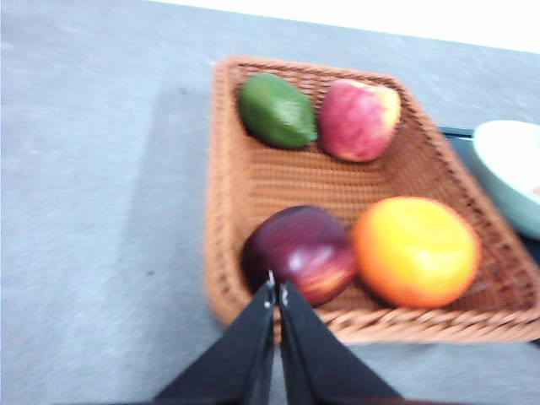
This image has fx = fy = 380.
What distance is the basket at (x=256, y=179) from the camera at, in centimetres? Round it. approximately 33 cm
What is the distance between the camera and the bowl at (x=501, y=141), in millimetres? approximately 383 mm
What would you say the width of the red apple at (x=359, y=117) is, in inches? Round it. approximately 3 in
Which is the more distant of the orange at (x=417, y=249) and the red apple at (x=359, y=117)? the red apple
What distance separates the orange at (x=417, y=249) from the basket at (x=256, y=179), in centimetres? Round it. approximately 16 cm
